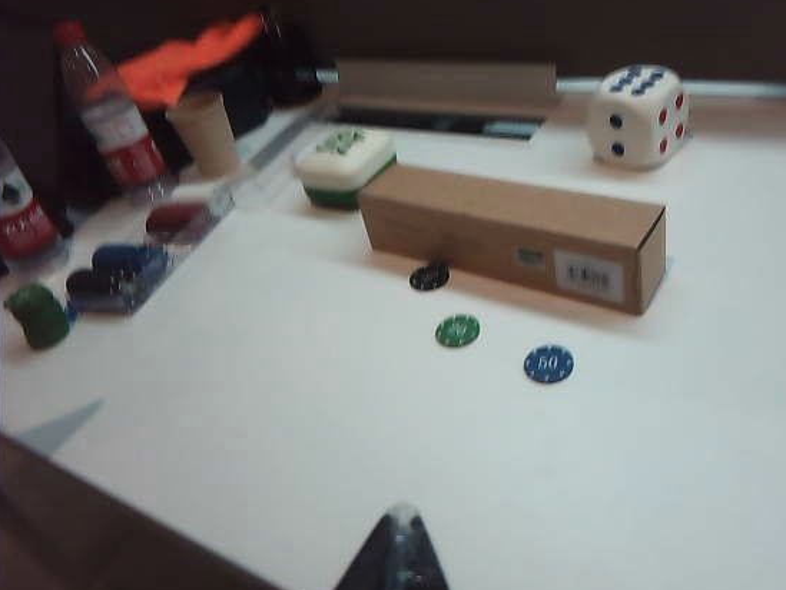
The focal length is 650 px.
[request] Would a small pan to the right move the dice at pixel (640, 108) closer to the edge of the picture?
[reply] no
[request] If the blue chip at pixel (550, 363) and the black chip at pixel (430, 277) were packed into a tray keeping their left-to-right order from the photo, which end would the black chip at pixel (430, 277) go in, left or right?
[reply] left
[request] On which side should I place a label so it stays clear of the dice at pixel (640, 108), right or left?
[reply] left
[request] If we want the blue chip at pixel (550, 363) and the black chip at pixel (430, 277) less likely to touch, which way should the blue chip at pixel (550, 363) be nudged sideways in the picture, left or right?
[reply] right
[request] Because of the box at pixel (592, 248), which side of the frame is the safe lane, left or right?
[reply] left
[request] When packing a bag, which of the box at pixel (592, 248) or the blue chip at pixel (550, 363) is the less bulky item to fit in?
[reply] the blue chip
